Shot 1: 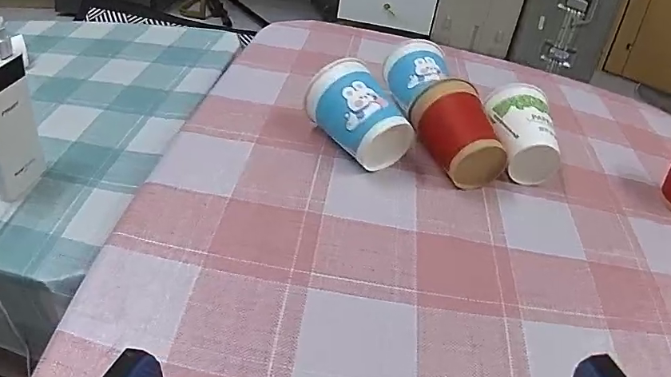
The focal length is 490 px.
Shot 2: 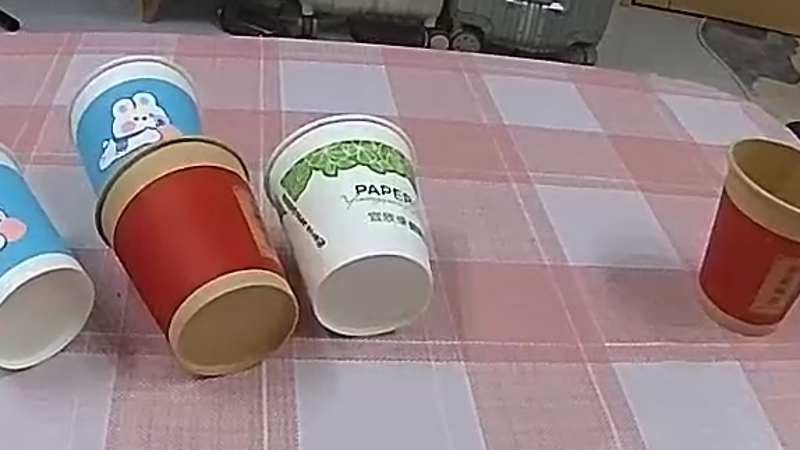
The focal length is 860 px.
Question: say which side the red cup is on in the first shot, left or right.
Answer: right

